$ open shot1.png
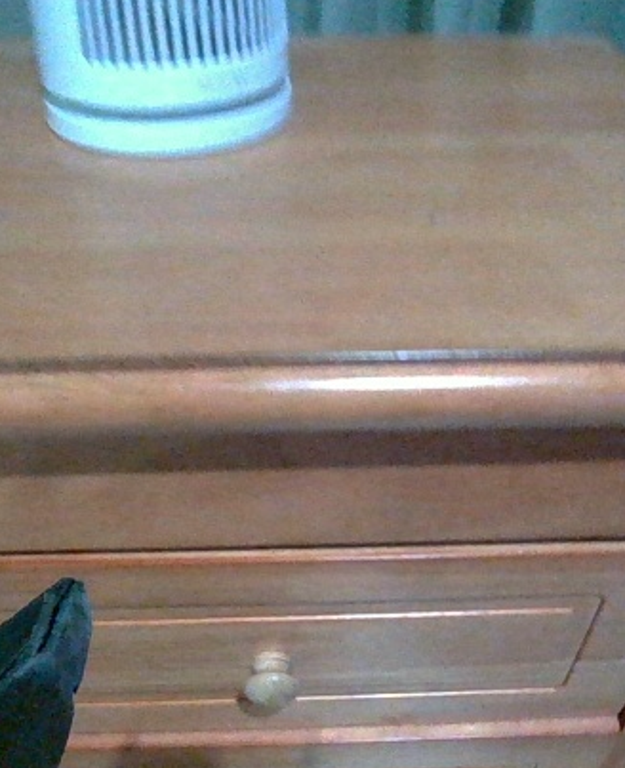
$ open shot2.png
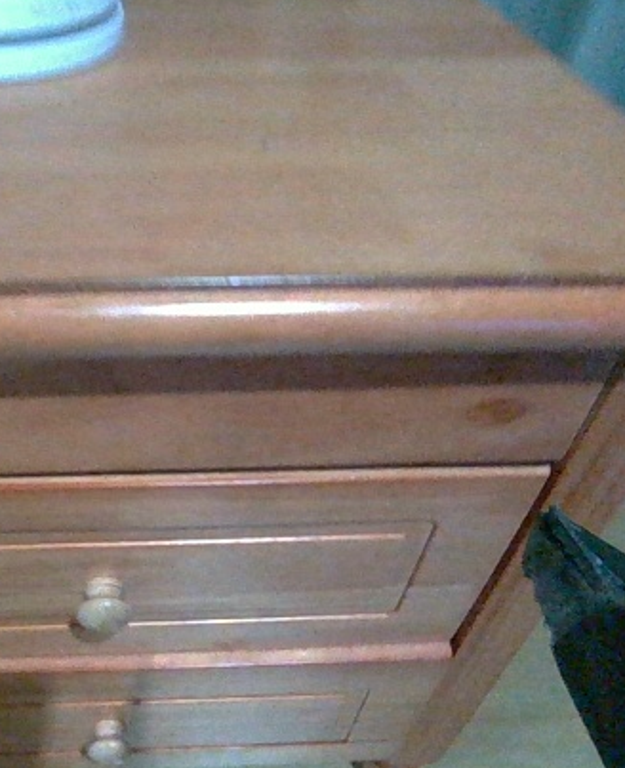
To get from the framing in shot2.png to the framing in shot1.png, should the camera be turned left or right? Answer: Left
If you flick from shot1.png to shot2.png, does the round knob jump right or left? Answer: Left
